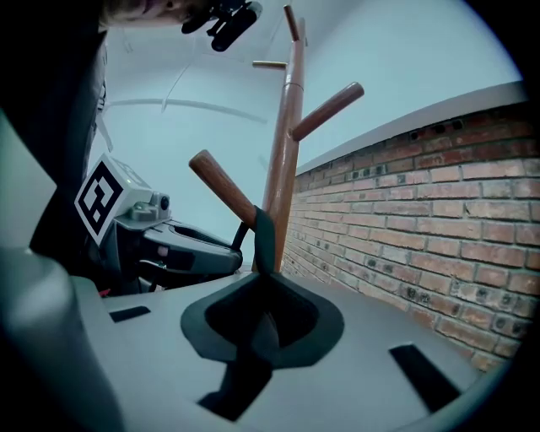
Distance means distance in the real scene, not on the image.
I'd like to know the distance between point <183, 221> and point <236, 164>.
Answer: ~31.7 inches.
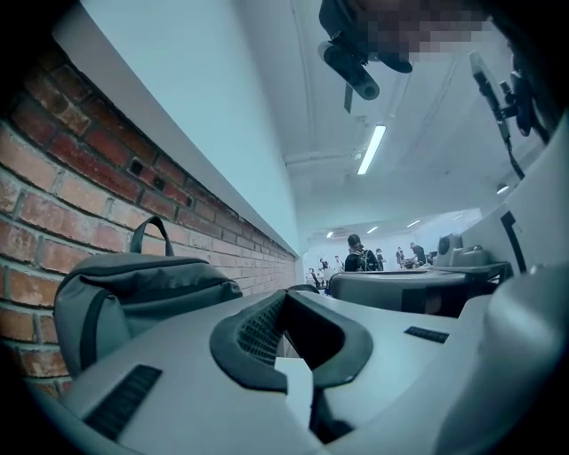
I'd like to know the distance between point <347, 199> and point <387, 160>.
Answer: ~51.5 inches.
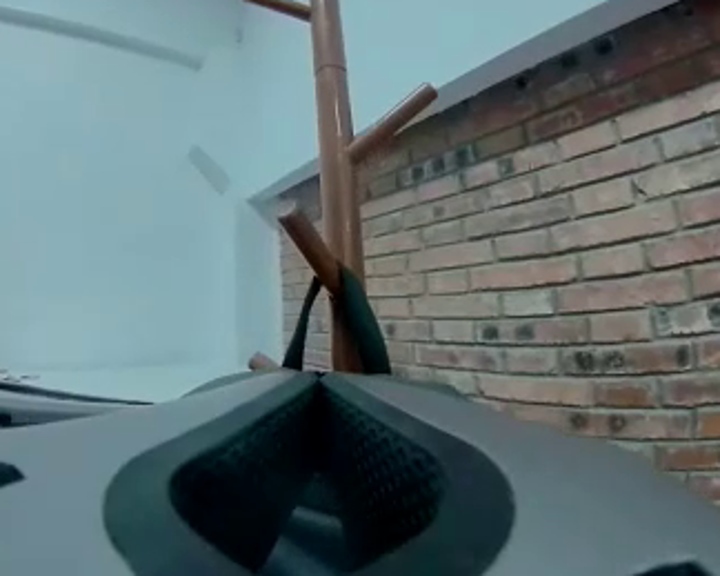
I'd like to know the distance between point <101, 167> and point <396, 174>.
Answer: ~44.3 inches.
